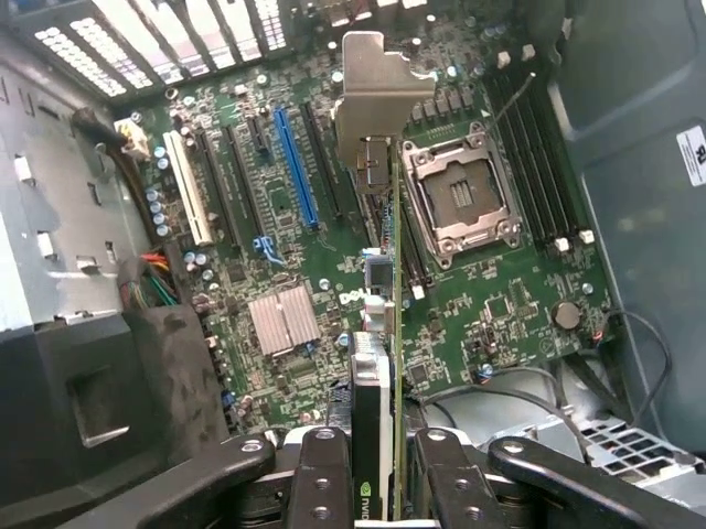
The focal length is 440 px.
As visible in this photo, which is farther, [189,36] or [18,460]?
[189,36]

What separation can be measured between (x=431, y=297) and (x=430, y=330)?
0.083 ft

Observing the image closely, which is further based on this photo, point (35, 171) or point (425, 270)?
point (425, 270)

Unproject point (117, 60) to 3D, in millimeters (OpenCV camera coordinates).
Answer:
(-153, -137, 280)

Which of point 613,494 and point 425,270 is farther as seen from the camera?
point 425,270

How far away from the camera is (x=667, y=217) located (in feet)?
0.860

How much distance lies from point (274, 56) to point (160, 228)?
157 millimetres

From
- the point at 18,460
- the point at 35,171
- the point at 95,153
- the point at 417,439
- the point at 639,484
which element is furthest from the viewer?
the point at 95,153

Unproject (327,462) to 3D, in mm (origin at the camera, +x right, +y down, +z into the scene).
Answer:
(-5, 42, 94)

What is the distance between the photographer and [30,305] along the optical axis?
7.33 inches

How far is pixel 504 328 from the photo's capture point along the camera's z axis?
0.335 metres

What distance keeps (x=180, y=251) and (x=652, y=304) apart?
0.341 meters

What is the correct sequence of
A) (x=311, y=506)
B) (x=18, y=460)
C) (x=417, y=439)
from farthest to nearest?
(x=18, y=460), (x=417, y=439), (x=311, y=506)

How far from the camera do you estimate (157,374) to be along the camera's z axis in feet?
0.733

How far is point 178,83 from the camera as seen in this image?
32.9 cm

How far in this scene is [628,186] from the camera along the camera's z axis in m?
0.288

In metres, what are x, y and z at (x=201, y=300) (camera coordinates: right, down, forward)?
(-0.111, 0.023, 0.321)

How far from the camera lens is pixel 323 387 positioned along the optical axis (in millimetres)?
330

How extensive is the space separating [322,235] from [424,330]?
0.106m

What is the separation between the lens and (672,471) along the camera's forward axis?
0.261 metres

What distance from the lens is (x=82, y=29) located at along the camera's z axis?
24.4 centimetres

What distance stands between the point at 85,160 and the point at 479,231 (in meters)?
0.275

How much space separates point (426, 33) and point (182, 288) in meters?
0.270
